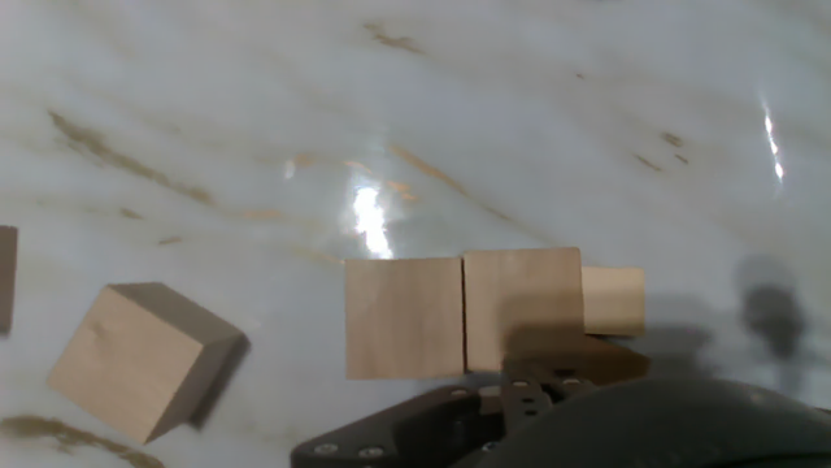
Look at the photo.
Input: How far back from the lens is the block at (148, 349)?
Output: About 241 millimetres.
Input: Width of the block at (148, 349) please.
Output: About 63 millimetres.
